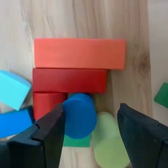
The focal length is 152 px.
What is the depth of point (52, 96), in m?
0.15
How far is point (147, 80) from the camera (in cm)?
16.6
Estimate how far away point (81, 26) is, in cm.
15.9
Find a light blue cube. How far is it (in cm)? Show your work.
Location: (9, 88)
Opposite edges: (2, 102), (17, 74)
Span in pixels = sqrt((17 - 2)^2 + (102 - 74)^2) = 32 px
Real span: about 3.3 cm
Depth = focal length * real span / span in pixels = 152 * 3.3 / 32 = 15.7 cm
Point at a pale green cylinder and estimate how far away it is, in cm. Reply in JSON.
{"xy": [109, 140], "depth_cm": 11.4}
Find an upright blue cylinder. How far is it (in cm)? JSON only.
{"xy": [80, 115], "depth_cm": 11.1}
